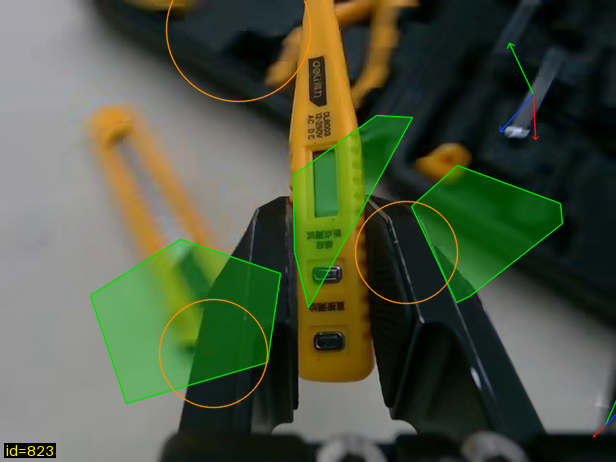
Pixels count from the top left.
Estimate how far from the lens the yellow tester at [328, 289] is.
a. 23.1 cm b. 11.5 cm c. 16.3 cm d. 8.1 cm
d
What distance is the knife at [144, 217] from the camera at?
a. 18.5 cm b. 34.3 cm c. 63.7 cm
a
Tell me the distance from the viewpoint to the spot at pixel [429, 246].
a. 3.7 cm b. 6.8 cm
b
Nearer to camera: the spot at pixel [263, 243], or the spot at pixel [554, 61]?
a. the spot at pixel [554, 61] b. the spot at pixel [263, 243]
b
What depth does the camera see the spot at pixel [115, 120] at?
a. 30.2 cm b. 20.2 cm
b
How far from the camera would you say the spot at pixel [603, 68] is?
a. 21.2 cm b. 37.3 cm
a
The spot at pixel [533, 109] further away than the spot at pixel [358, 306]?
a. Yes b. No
a
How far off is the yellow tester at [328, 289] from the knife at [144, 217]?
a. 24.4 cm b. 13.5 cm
b
